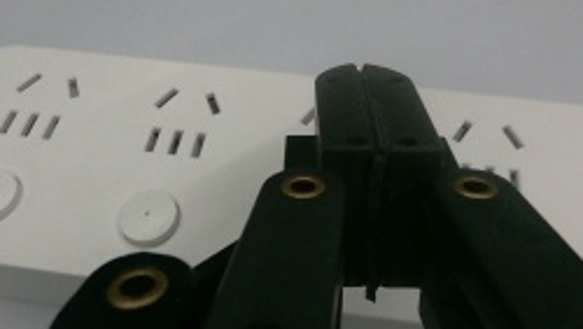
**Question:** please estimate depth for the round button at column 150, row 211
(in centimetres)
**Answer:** Depth: 12.4 centimetres.

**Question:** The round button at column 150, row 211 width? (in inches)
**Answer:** I'd put it at 0.6 inches.

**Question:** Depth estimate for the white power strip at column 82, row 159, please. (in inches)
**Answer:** The depth is 5.3 inches.

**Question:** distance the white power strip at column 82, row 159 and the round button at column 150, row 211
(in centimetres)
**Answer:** That's roughly 2.7 centimetres.

